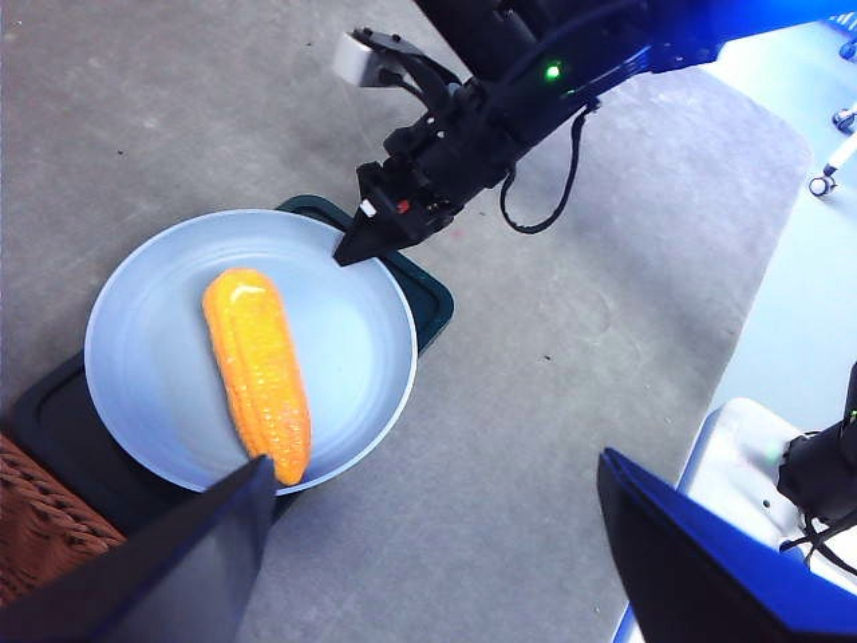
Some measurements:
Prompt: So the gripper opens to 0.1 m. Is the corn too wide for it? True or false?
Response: False.

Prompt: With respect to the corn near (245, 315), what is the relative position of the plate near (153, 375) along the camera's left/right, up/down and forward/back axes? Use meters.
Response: 0.057 m to the left, 0.039 m down and 0.006 m back.

